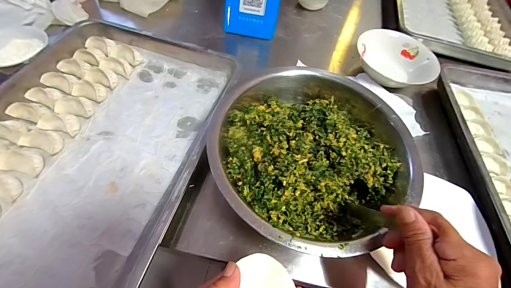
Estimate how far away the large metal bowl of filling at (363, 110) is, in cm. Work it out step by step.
Endpoints: (207, 158), (420, 158)
True span: about 31.8 cm
Apparent span = 420 - 207 = 213 px
Focal length: about 230 px
Depth = focal length * true span / apparent span = 230 * 31.8 / 213 = 34.3 cm
